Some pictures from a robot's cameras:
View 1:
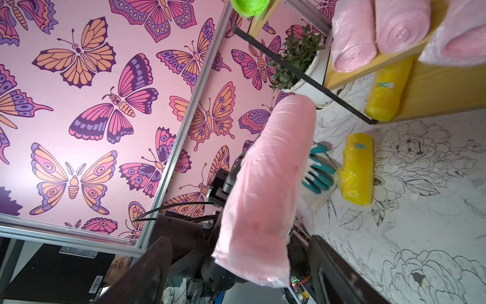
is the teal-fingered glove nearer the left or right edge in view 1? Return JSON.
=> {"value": "right"}
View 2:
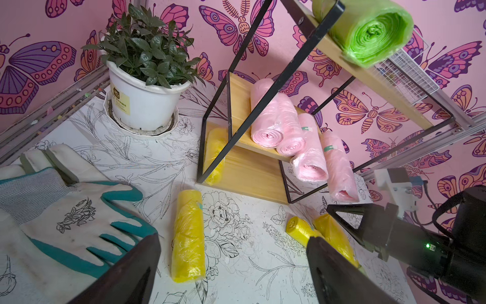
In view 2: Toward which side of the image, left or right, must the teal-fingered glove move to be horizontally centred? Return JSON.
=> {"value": "right"}
